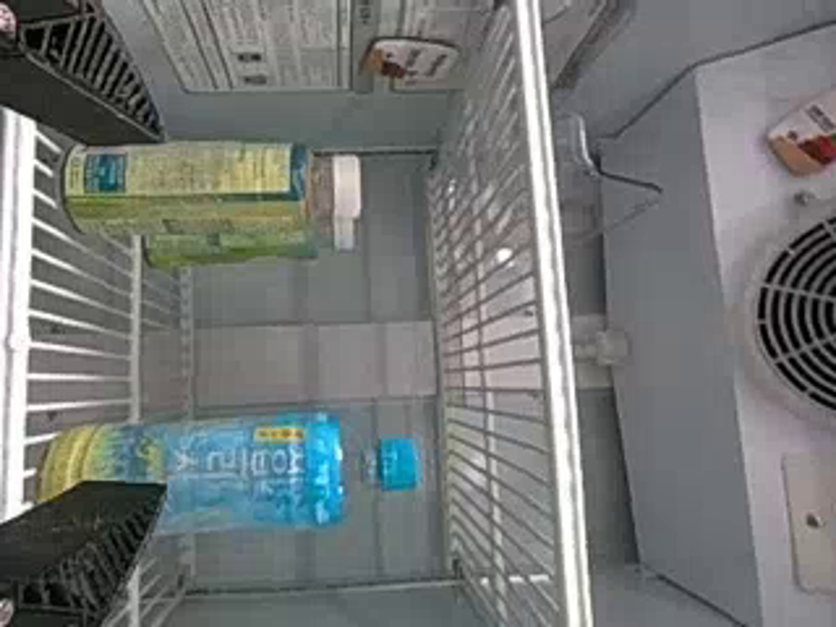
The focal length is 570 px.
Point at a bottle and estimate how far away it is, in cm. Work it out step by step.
Location: (252, 471)
Opposite edges: (39, 478), (418, 468)
Apparent size = sqrt((418 - 39)^2 + (478 - 468)^2) = 379 px
True size ≈ 20.7 cm
Depth = focal length * true size / apparent size = 570 * 20.7 / 379 = 31.1 cm
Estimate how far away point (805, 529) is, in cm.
41.5
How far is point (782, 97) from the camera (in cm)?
44.9
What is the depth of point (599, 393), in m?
0.64
